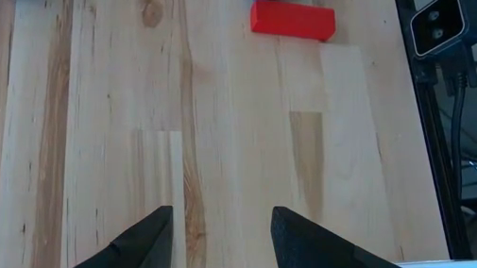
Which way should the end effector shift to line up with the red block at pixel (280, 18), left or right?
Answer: Right, as far as I can tell.
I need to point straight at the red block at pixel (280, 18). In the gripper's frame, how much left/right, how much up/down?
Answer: Aligning the claw with the red block at pixel (280, 18) in gripper coordinates takes 6.1 centimetres right and 8.9 centimetres up.
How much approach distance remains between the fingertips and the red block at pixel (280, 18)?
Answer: The red block at pixel (280, 18) is 20.5 centimetres ahead.
